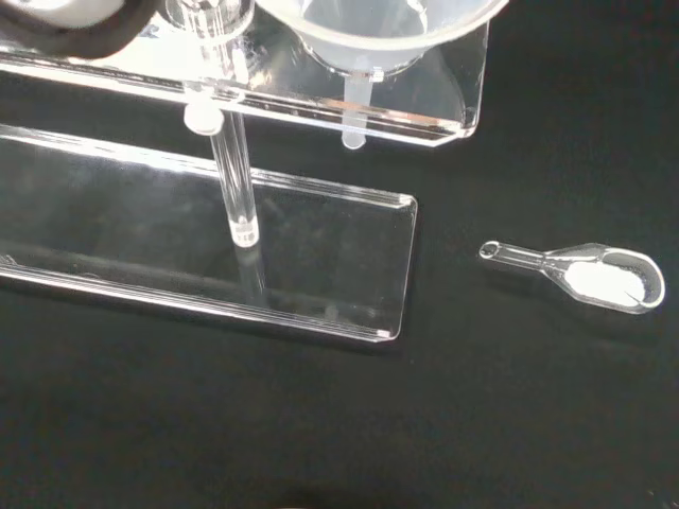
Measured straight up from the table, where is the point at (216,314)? ~0.000 meters
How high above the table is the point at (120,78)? ~0.178 meters
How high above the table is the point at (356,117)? ~0.179 meters
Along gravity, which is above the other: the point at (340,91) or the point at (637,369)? The point at (340,91)
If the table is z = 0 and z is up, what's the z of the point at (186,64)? ~0.180 meters
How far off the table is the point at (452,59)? ~0.186 meters
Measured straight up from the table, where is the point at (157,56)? ~0.180 meters
